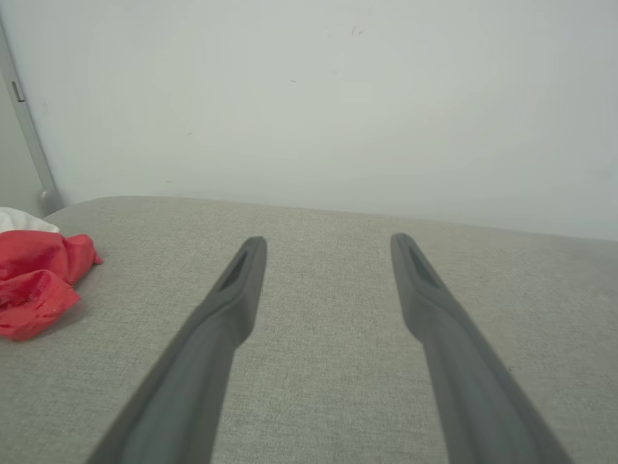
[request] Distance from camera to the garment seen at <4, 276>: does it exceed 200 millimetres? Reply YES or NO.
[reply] YES.
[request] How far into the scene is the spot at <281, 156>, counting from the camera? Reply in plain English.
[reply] 654 millimetres, roughly.
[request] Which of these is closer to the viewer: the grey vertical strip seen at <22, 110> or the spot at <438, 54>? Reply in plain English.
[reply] That's the spot at <438, 54>.
